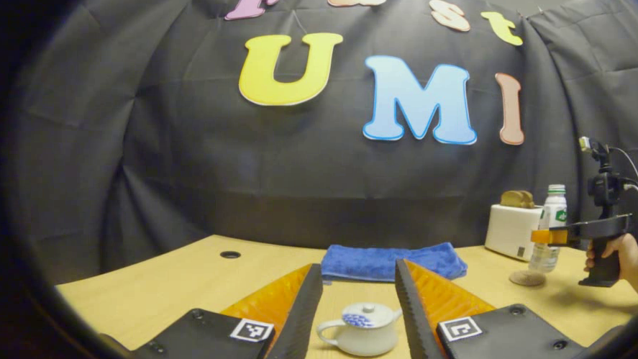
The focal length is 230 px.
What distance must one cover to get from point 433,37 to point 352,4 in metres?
0.373

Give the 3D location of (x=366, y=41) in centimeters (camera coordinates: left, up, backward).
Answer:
(-14.9, 55.4, -66.3)

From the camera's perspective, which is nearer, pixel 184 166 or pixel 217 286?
pixel 217 286

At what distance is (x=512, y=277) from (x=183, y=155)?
3.488ft

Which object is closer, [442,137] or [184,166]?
[442,137]

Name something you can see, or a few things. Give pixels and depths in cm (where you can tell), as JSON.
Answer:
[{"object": "small white teapot", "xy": [360, 336], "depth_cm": 21.3}, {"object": "wooden table", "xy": [180, 289]}, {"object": "bottle", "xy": [553, 217]}, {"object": "round coaster", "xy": [527, 278], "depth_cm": 31.3}]

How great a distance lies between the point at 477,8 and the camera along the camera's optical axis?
596mm

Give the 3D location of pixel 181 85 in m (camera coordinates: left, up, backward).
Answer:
(0.569, 0.400, -0.727)

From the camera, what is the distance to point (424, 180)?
63.1 cm

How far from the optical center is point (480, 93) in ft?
1.987

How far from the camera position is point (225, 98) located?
0.708 meters

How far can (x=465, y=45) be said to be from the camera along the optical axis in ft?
2.004

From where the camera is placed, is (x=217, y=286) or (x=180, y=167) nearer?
(x=217, y=286)

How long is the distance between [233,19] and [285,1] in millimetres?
252

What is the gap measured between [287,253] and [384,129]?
1.676 feet

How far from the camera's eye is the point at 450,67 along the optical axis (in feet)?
2.027

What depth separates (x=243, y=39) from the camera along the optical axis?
2.355ft

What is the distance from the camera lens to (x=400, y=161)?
64.0cm
